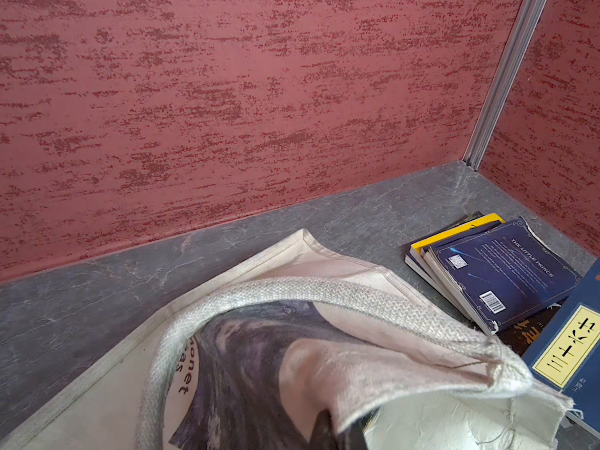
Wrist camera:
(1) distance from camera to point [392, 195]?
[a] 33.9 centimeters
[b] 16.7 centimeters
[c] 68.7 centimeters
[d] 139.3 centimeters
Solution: c
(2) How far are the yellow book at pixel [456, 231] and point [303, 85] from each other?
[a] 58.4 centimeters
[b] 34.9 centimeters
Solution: b
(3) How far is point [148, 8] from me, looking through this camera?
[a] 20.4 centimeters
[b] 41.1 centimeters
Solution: b
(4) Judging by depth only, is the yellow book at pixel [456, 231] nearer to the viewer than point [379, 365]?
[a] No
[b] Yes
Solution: a
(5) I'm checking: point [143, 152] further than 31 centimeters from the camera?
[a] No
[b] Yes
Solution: b
